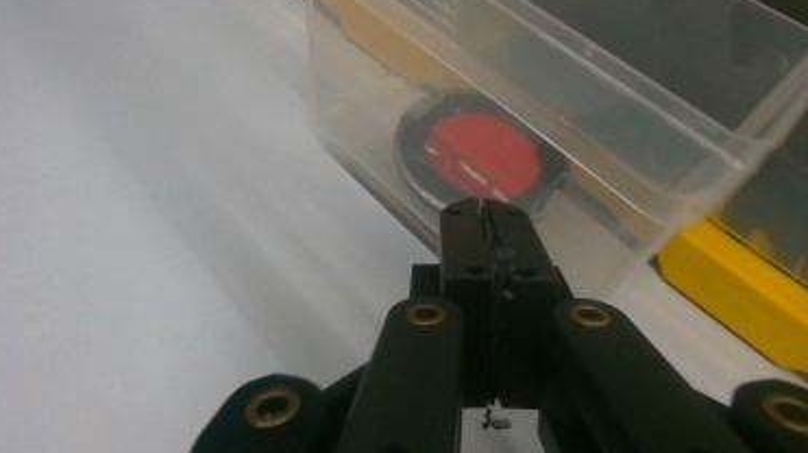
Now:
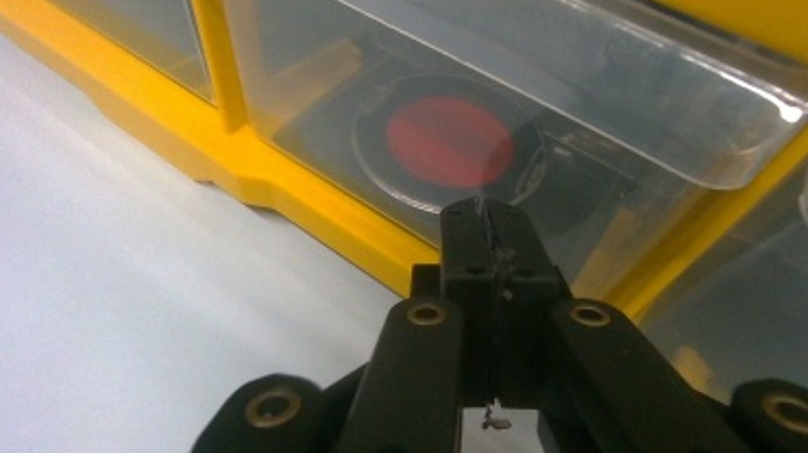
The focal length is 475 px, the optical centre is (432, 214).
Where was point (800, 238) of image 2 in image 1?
out of view
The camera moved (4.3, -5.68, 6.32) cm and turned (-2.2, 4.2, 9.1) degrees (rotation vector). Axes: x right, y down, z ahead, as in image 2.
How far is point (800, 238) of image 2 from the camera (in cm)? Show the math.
Match in image 1: out of view, so can't triangulate
Estimated depth ≈ 6.9 cm
